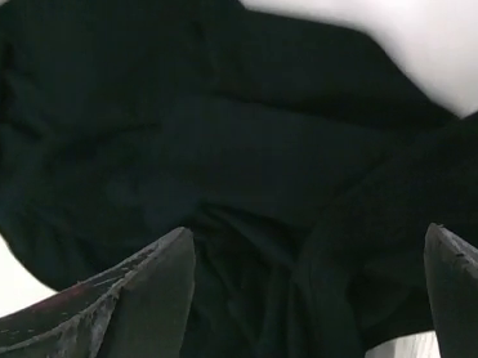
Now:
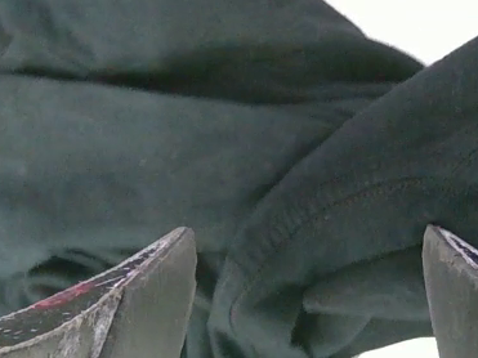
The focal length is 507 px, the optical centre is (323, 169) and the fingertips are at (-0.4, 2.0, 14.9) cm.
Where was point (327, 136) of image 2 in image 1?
[401, 152]
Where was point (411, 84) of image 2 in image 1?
[448, 129]
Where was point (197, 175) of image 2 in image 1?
[310, 167]
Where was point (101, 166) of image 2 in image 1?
[245, 157]
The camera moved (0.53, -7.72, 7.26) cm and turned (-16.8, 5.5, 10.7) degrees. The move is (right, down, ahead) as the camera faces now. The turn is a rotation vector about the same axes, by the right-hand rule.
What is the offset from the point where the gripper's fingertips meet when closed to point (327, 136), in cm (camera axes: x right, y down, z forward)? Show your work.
Match in image 1: (401, 152)
Lens distortion: small
With the camera's turn undone = (401, 152) rotated by (16.8, -5.5, -10.7) degrees = (336, -12)
Disparity in y = -12 - 136 = -148 px
Pixels from centre = -12 - 169 = -181 px
Depth = (focal length * move down - pixels from centre * move ahead) / disparity = (507 * (-7.72) - (-181) * 7.26) / (-148) = (-3914.04 - (-1314.06)) / (-148) = -2599.98 / (-148) = 17.6 cm
Right of the camera = (x - centre x) * depth / focal length = (327 - 323) * 17.6 / 507 = 0.1 cm
Down from the camera = (y - centre y) * depth / focal length = (136 - 169) * 17.6 / 507 = -1.1 cm
Offset = (right, down, depth) - fingertips = (0.1, -1.1, 17.6) - (-0.4, 2.0, 14.9) = (0.5, -3.1, 2.7) cm
Between the fingers? no
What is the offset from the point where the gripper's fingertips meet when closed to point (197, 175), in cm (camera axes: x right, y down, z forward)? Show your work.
Match in image 1: (310, 167)
Lens distortion: small
With the camera's turn undone = (310, 167) rotated by (16.8, -5.5, -10.7) degrees = (245, 21)
Disparity in y = 21 - 175 = -154 px
Pixels from centre = 21 - 169 = -148 px
Depth = (focal length * move down - pixels from centre * move ahead) / disparity = (507 * (-7.72) - (-148) * 7.26) / (-154) = (-3914.04 - (-1074.48)) / (-154) = -2839.56 / (-154) = 18.4 cm
Right of the camera = (x - centre x) * depth / focal length = (197 - 323) * 18.4 / 507 = -4.6 cm
Down from the camera = (y - centre y) * depth / focal length = (175 - 169) * 18.4 / 507 = 0.2 cm
Offset = (right, down, depth) - fingertips = (-4.6, 0.2, 18.4) - (-0.4, 2.0, 14.9) = (-4.2, -1.8, 3.5) cm
Between the fingers? no
